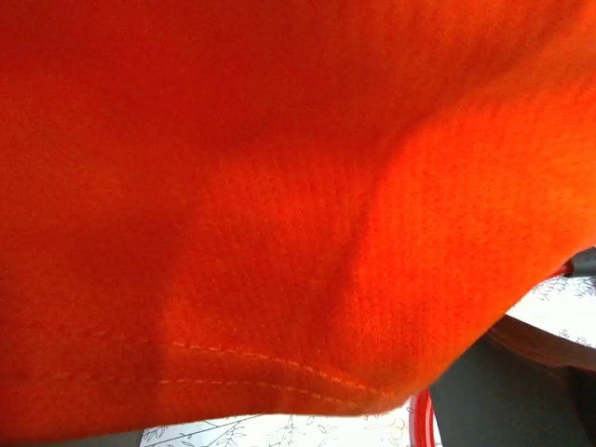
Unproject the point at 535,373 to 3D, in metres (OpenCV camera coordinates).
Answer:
(0.042, 0.027, 0.070)

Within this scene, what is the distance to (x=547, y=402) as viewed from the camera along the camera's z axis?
6.7cm

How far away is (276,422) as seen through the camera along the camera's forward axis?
265mm

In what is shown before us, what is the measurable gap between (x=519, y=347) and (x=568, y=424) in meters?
0.018

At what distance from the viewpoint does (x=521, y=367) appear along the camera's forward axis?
0.074 metres

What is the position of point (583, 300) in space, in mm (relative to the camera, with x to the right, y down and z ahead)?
(217, 59, 300)

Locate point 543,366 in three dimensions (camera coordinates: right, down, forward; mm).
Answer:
(42, 25, 68)

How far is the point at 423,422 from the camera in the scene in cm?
26.0

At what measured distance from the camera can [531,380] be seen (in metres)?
0.071

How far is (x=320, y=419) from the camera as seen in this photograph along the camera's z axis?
266 millimetres

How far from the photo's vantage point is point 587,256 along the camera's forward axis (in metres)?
0.290

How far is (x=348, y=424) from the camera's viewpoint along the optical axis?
265 mm

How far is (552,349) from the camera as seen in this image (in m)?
0.077
